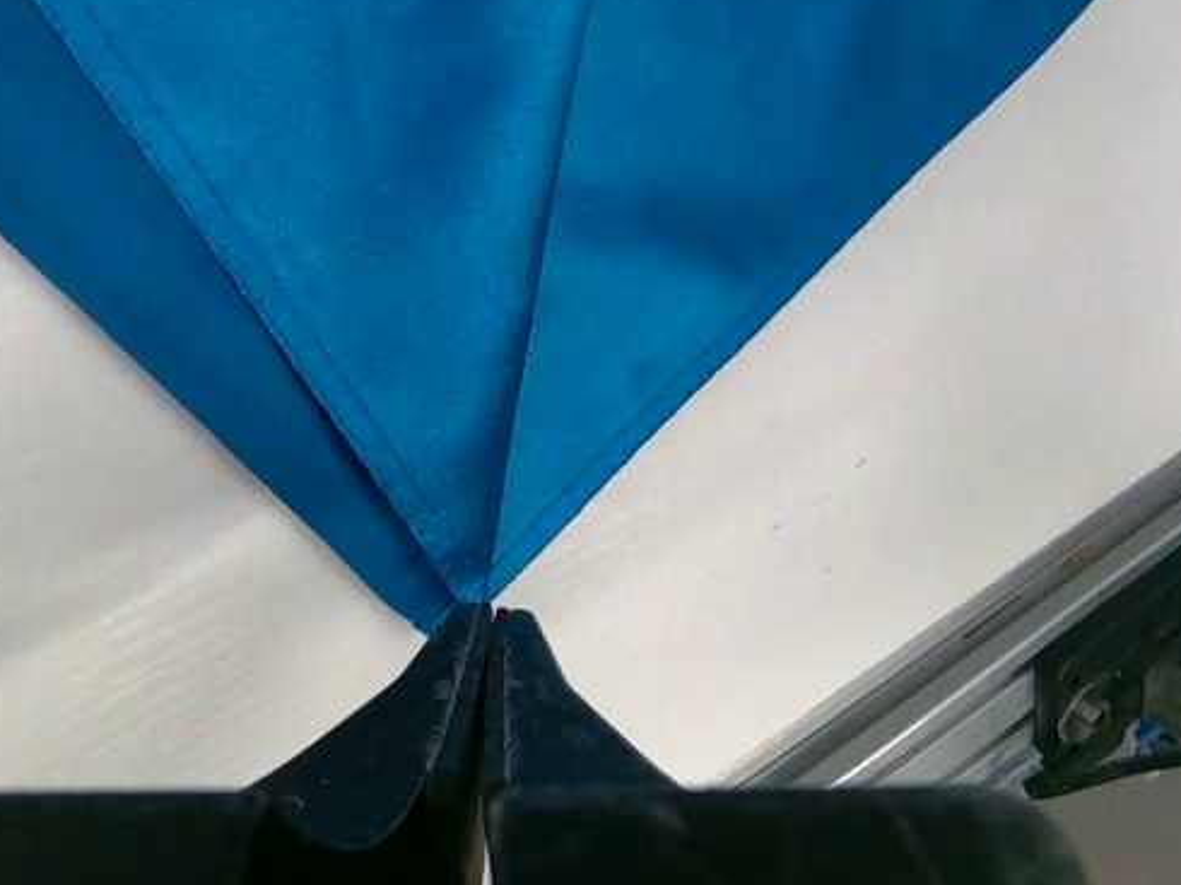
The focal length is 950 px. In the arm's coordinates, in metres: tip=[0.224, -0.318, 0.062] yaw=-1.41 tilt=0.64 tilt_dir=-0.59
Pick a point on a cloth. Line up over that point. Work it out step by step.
Cloth: pixel (430, 203)
Spot straight below the gripper: (394, 515)
Offset right in the image ≈ 0.009 m
Offset up in the image ≈ 0.058 m
Image right, in the arm's axes = (cos(yaw), sin(yaw)) = (cos(-1.41), sin(-1.41)) = (0.160, -0.987)
Image up, in the arm's axes = (-sin(yaw), cos(yaw)) = (0.987, 0.160)
Move = offset right * image right + offset up * image up = 0.009 * (0.160, -0.987) + 0.058 * (0.987, 0.160) = (0.059, 0.000) m
Goal = tip + move = (0.224, -0.318) + (0.059, 0.000) = (0.283, -0.318) m
Length of the move = sqrt(0.059^2 + 0.000^2) = 0.059 m
Lined up before the move (within 0.02 m)? 0.059 >= 0.02, so no
